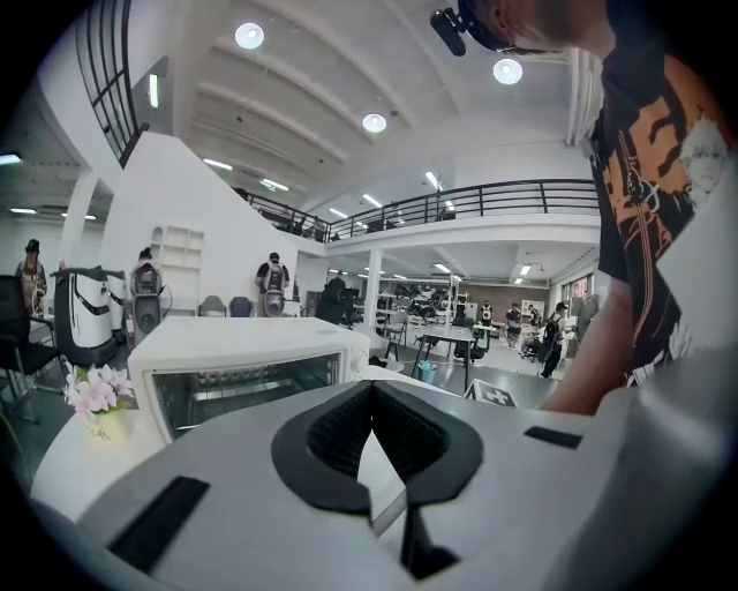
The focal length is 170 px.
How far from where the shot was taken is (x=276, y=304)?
9.427 feet

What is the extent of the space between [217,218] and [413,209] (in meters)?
3.900

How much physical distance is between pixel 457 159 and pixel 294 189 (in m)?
4.941

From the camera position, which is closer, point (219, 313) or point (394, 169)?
point (219, 313)

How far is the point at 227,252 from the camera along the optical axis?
2.508 metres

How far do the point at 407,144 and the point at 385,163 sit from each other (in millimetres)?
725

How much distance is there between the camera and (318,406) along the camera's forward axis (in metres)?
0.073

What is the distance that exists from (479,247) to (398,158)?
2754mm

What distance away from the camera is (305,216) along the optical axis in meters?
4.808

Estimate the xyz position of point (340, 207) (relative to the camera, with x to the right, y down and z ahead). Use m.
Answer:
(-0.941, -2.897, 5.346)

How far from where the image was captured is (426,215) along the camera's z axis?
132.44 inches

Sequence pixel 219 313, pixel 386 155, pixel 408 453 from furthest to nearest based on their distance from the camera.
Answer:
pixel 386 155, pixel 219 313, pixel 408 453

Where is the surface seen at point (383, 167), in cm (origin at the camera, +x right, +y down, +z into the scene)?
(35.4, -318.8, 379.3)

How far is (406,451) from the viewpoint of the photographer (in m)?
0.070

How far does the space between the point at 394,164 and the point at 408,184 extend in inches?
26.18

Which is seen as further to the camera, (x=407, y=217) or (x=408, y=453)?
(x=407, y=217)

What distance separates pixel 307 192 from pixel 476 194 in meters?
5.152

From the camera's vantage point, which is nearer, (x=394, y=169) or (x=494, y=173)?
(x=494, y=173)

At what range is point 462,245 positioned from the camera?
3.019 m

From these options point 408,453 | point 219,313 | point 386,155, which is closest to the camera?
point 408,453

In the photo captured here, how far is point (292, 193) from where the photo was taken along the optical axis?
5.352 meters

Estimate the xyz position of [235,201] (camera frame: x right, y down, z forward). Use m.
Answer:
(-2.431, -1.705, 2.485)

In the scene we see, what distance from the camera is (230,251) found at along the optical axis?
8.329ft
